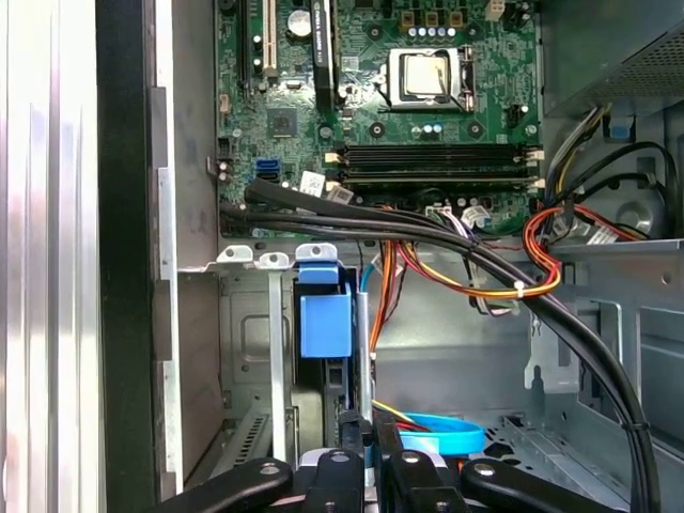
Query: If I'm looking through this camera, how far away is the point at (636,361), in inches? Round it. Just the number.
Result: 9
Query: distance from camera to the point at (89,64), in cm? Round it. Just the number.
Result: 33
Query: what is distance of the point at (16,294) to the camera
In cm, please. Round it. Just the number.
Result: 33
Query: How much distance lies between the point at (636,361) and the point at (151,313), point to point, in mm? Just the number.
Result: 241
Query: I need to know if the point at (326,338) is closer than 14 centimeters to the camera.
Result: No
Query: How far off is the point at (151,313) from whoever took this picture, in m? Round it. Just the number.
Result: 0.16
